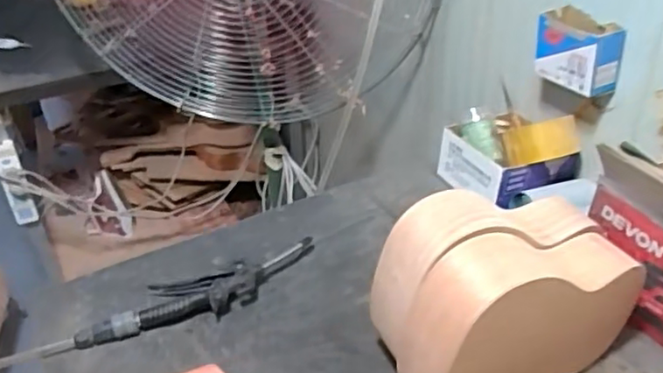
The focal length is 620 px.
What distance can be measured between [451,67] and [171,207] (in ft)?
3.522

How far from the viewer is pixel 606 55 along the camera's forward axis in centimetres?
79.5

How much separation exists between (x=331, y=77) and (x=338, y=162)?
0.390 metres

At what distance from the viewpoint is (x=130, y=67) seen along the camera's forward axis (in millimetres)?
1304

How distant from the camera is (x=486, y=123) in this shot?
954 mm

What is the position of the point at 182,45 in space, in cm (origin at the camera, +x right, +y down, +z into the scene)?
(-30.0, -28.3, 125.3)

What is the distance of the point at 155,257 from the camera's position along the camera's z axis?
89.9 cm

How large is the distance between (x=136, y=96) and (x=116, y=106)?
0.079m

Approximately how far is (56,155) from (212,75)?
50.14 inches

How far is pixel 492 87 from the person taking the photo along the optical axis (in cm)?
120.9

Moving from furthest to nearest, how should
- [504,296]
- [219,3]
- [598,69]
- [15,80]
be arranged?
[15,80]
[219,3]
[598,69]
[504,296]

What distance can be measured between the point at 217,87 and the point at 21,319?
108.2 centimetres

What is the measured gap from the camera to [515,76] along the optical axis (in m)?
1.150

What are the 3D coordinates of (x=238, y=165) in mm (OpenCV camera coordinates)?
(-307, -68, 2049)

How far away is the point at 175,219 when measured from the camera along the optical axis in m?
1.925

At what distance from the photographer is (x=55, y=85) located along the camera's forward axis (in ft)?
4.721

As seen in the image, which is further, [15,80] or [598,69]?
[15,80]

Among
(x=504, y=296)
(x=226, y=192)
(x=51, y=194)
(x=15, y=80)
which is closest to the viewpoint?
(x=504, y=296)

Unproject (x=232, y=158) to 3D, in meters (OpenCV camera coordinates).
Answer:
(-0.326, -0.091, 2.045)

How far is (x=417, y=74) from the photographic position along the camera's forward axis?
4.255ft

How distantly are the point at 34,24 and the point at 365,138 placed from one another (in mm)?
934

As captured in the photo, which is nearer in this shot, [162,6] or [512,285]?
[512,285]

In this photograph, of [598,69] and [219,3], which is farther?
[219,3]
